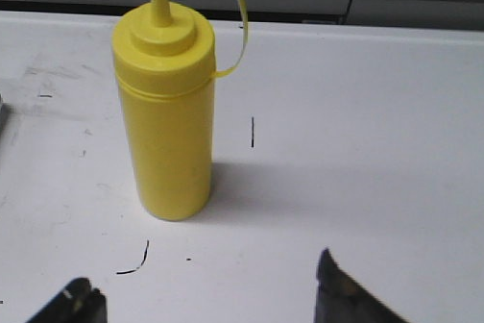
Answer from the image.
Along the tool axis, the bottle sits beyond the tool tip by 0.17 m.
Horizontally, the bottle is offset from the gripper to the left.
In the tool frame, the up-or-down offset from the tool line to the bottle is 0.05 m up.
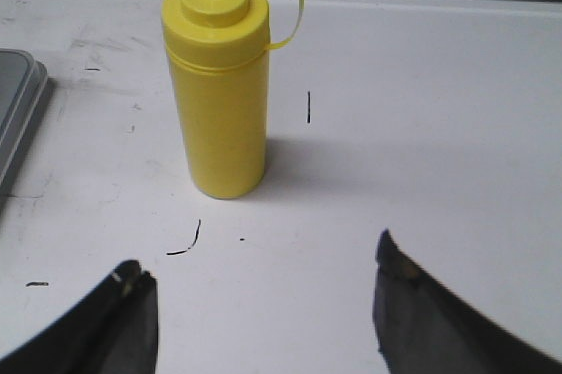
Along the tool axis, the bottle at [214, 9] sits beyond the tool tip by 0.17 m.
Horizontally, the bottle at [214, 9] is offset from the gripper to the left.
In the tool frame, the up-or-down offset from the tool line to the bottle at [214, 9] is 0.05 m up.
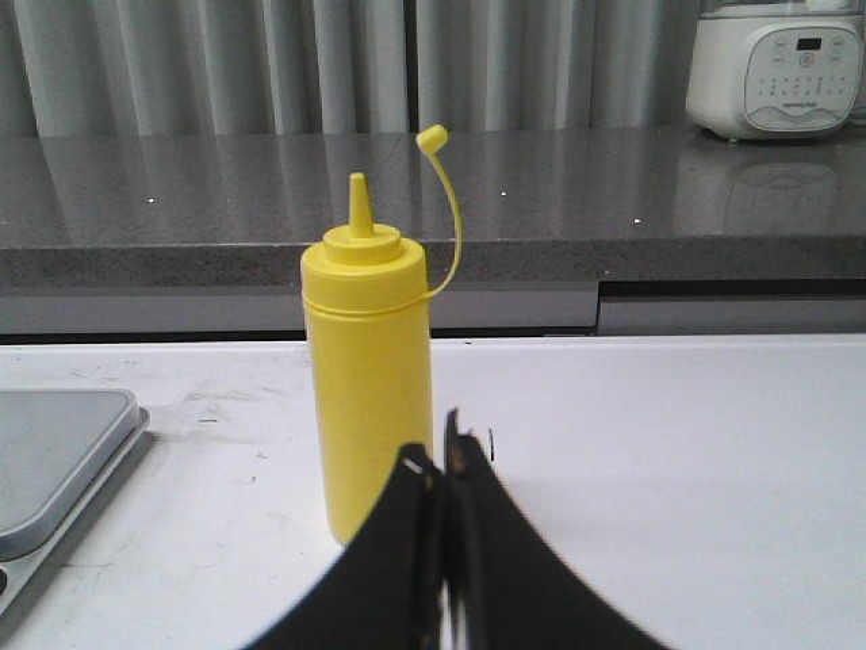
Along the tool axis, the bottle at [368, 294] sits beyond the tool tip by 0.19 m.
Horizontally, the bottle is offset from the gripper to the left.
